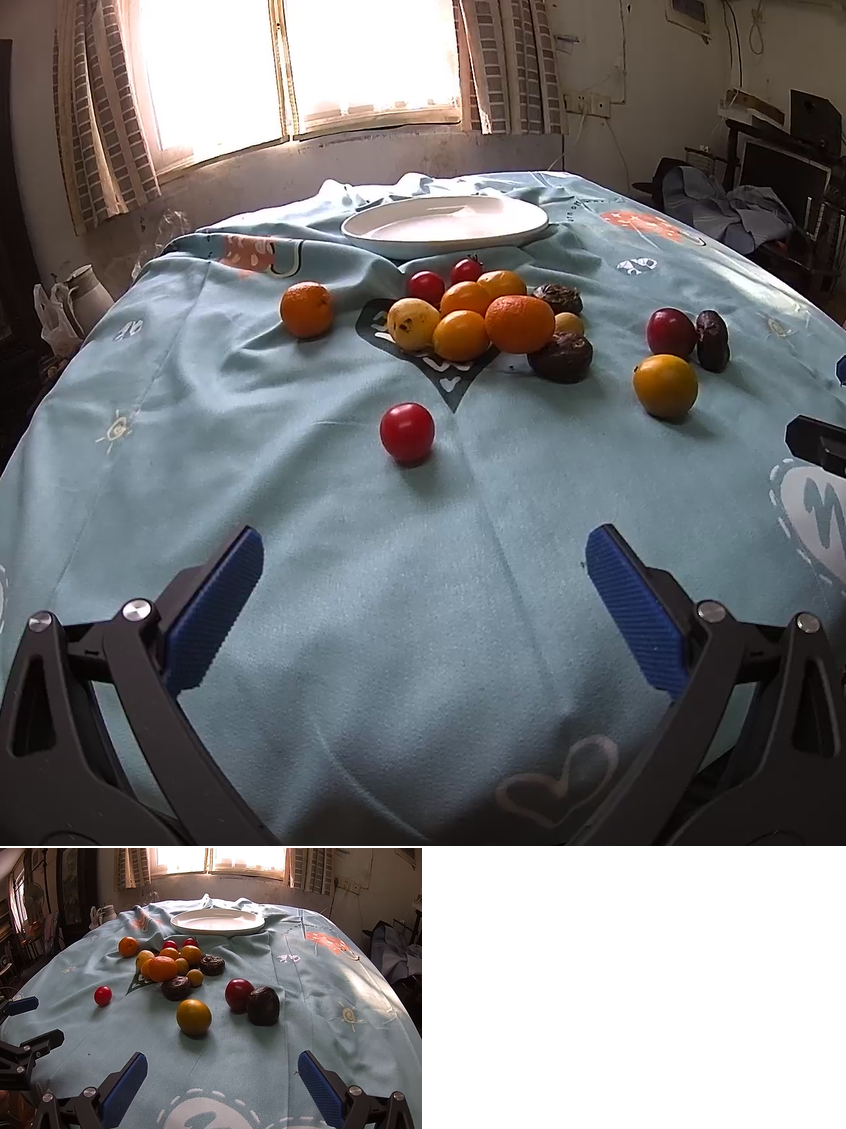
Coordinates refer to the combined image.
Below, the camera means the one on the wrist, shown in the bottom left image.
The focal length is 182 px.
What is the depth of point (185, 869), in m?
1.045
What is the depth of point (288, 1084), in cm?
14.3
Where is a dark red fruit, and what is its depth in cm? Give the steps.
Pixel: (239, 994)
Opposite edges: (231, 1010), (244, 979)
Span in the image = √((244 - 231)² + (1010 - 979)²) = 34 px
Real span ≈ 4.2 cm
Distance = focal length × real span / span in the image = 182 × 4.2 / 34 = 22.5 cm
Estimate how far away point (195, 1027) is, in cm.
18.6
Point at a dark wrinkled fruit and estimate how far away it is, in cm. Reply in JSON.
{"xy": [263, 1005], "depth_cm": 19.8}
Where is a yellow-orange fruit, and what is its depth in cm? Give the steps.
Pixel: (194, 1016)
Opposite edges: (194, 999), (194, 1036)
Span in the image = 1036 - 999 = 37 px
Real span ≈ 4.0 cm
Distance = focal length × real span / span in the image = 182 × 4.0 / 37 = 19.7 cm
